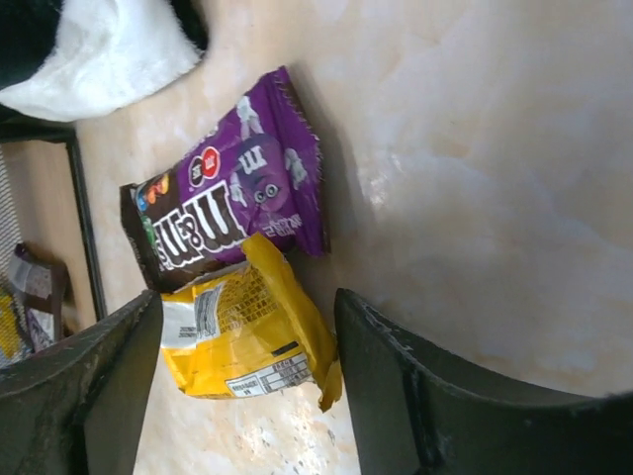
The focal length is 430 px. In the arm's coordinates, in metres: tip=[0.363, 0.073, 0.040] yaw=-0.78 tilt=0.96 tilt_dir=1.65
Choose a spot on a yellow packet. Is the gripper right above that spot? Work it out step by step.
Yellow packet: pixel (255, 341)
Spot straight below the gripper: (248, 299)
Offset right in the image ≈ 0.010 m
Offset up in the image ≈ -0.010 m
Image right, in the arm's axes = (cos(yaw), sin(yaw)) = (cos(-0.78), sin(-0.78)) = (0.711, -0.703)
Image up, in the arm's axes = (-sin(yaw), cos(yaw)) = (0.703, 0.711)
Move = offset right × image right + offset up × image up = 0.010 × (0.711, -0.703) + (-0.010) × (0.703, 0.711) = (0.000, -0.014) m
New position = tip + move = (0.363, 0.073) + (0.000, -0.014) = (0.363, 0.059) m
Length of the move = √(0.000² + (-0.014)²) = 0.014 m
Lined up (within 0.02 m)? 0.014 < 0.02, so yes
